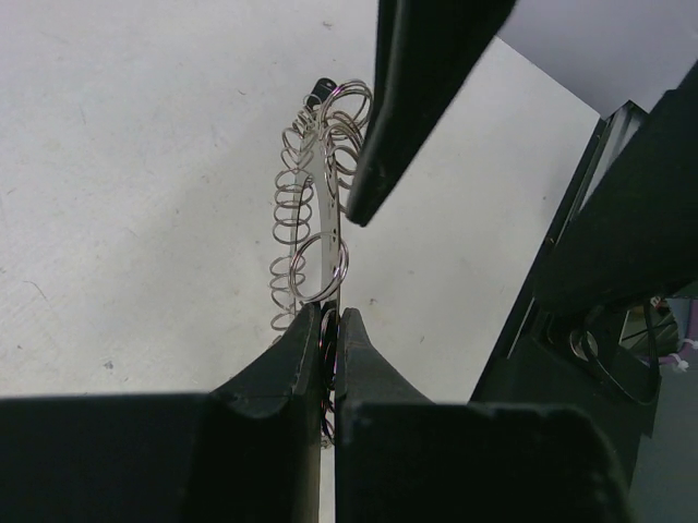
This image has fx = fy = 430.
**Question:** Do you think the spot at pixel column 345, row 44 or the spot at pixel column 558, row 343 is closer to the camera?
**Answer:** The spot at pixel column 558, row 343.

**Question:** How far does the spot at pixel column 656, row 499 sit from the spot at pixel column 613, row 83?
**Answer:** ~19.4 inches.

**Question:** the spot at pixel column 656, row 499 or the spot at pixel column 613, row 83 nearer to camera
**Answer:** The spot at pixel column 656, row 499.

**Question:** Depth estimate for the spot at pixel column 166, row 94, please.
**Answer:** ~14.3 inches.

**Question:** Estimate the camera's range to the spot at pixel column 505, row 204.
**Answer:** ~17.0 inches.

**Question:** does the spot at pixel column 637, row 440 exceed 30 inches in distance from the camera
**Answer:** No.

